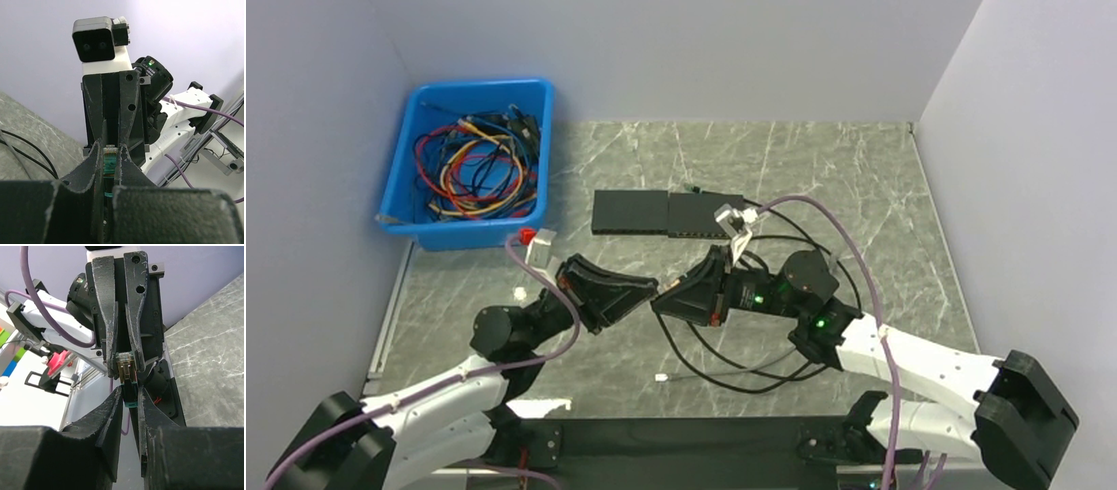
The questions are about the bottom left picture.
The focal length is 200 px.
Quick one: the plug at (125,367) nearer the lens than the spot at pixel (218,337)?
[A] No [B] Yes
[B]
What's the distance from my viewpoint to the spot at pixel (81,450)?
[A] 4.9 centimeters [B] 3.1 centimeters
[A]
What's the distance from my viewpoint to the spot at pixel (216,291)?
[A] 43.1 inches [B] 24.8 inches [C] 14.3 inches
[B]
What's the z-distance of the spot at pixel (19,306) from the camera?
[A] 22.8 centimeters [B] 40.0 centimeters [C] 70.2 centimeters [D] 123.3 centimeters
[B]
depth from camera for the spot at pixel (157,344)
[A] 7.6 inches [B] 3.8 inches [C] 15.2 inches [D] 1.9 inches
[A]
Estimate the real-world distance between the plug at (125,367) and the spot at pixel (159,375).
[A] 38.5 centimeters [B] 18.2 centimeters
[A]
